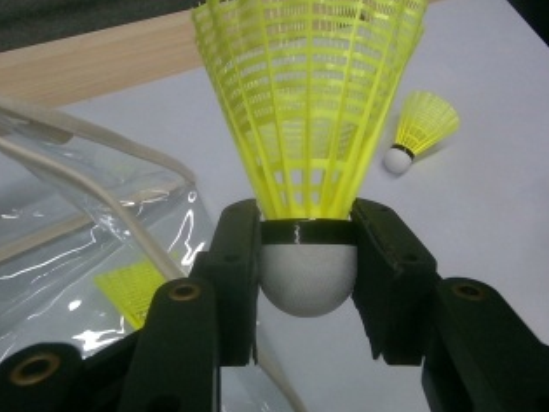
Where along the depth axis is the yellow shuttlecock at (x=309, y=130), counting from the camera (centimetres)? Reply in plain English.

The yellow shuttlecock at (x=309, y=130) lies at roughly 7.3 cm from the camera.

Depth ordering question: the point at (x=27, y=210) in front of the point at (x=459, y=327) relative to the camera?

No.

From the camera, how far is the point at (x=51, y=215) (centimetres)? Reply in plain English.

The depth of the point at (x=51, y=215) is 31.1 cm.

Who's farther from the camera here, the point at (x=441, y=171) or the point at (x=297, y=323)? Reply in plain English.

Of the point at (x=441, y=171) and the point at (x=297, y=323), the more distant from the viewpoint is the point at (x=441, y=171).

